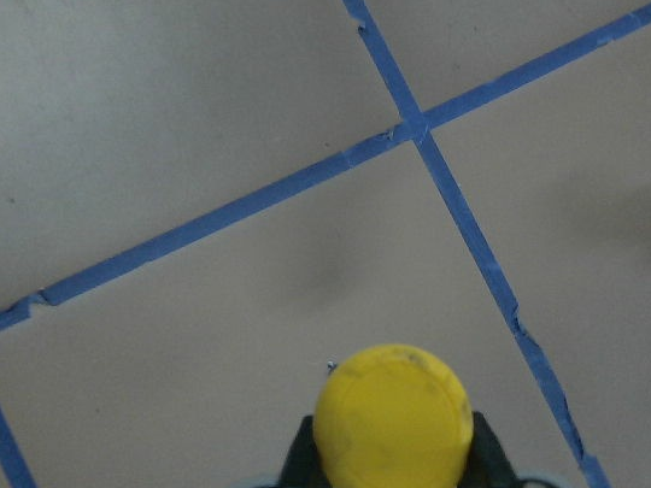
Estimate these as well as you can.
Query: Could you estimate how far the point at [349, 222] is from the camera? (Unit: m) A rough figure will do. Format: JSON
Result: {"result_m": 0.27}
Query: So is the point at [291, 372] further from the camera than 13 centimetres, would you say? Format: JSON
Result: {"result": true}
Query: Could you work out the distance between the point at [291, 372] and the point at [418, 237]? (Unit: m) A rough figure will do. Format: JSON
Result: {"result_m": 0.09}
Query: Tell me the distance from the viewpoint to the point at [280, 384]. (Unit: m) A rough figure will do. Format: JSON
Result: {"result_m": 0.27}
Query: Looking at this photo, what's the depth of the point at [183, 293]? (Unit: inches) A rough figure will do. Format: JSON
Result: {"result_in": 11}
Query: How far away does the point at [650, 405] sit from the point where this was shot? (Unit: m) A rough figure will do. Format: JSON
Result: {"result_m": 0.27}
